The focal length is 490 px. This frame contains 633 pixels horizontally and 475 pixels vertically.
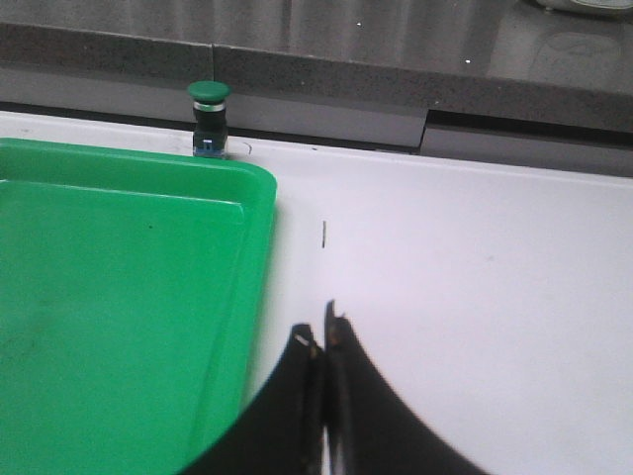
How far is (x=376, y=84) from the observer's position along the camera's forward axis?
48.9cm

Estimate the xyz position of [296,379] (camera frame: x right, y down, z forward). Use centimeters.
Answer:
(-0.3, 2.7, 8.6)

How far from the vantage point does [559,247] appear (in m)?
0.41

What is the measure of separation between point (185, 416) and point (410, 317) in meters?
0.16

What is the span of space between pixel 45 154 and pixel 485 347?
1.204 feet

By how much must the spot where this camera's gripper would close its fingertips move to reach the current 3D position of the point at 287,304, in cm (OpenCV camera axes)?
(-2.1, 2.0, 21.0)

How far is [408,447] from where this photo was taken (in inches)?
2.60

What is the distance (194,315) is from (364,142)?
307 mm

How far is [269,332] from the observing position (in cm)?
30.5

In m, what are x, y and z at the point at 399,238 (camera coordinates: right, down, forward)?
(0.071, 0.011, 0.402)

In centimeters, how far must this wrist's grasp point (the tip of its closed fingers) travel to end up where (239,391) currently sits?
13.6

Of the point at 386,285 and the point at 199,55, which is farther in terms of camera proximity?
the point at 199,55

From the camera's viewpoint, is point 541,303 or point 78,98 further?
point 78,98

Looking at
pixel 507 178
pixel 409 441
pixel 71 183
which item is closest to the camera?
pixel 409 441

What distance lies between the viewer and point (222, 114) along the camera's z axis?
441mm

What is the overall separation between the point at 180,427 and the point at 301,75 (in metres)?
0.35

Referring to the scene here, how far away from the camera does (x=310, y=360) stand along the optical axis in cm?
9.2

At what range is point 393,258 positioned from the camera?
380 mm

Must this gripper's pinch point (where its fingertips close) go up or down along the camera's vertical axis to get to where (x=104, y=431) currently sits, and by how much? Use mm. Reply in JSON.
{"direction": "down", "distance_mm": 68}

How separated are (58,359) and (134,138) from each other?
0.29 meters

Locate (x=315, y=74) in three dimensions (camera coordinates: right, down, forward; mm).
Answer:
(2, -151, 487)

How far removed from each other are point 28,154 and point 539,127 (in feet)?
1.62

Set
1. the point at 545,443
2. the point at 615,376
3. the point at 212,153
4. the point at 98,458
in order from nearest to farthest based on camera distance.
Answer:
the point at 98,458 < the point at 545,443 < the point at 615,376 < the point at 212,153

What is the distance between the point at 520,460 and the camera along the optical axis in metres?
0.25

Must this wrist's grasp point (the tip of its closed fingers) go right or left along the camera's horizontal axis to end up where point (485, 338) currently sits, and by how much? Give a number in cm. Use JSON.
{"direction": "right", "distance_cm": 10.9}

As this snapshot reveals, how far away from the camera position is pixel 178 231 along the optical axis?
1.232 feet

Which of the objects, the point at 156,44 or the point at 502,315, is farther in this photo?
the point at 156,44
